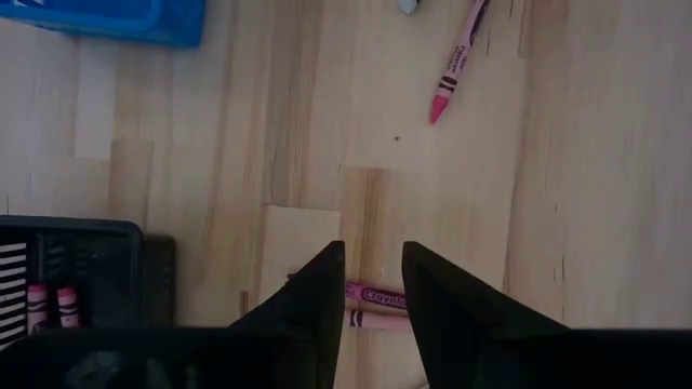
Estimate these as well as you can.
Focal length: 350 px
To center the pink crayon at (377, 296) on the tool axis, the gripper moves 1 cm to the right and 6 cm down.
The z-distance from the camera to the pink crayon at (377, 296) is 19 cm.
